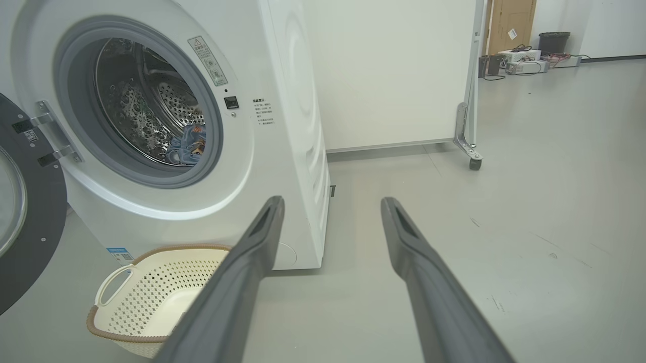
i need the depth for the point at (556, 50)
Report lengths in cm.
210.6cm.
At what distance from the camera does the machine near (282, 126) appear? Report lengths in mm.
411mm.
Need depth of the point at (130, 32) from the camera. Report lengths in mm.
357mm.
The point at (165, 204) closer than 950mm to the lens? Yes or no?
Yes.
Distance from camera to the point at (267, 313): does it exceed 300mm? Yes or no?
Yes.
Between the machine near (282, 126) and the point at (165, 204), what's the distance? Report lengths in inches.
13.5in.
